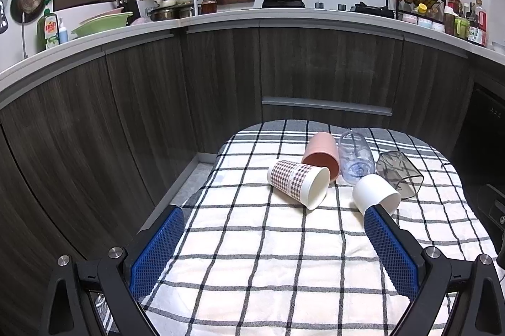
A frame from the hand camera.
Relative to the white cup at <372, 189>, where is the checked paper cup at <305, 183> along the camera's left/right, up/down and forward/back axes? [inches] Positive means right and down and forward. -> (-4.1, -0.4, 0.7)
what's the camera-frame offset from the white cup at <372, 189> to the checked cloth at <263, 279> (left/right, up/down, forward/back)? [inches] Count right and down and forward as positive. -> (-6.5, 4.1, -2.5)
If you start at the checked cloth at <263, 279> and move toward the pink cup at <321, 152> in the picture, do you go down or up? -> up
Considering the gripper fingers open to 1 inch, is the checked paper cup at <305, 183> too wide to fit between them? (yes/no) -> yes
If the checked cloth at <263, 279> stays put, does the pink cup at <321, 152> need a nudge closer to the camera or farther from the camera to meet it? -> closer
